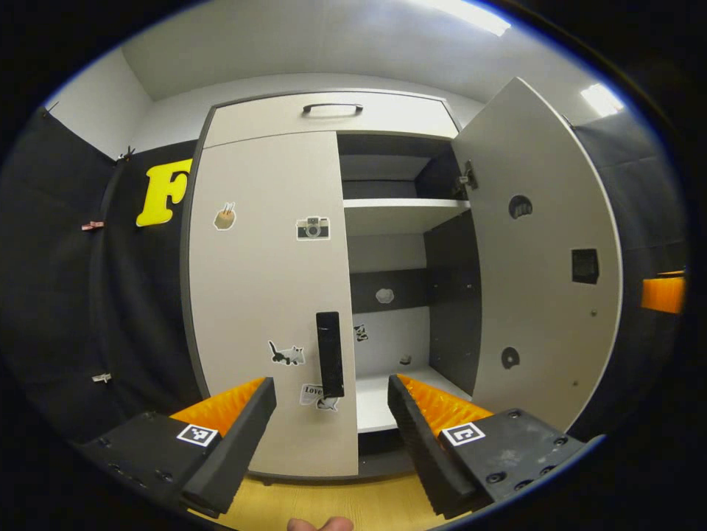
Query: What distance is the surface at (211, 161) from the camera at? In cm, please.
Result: 33.2
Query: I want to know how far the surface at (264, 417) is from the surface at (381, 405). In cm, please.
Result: 41.9
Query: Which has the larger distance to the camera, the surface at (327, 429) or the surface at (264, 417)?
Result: surface at (327, 429)
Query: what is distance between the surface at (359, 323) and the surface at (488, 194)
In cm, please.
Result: 48.0
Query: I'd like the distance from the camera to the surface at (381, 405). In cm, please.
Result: 43.1
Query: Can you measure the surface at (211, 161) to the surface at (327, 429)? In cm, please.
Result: 58.8
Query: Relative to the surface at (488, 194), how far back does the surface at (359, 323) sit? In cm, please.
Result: 30.4
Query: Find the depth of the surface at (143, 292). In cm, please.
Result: 60.9
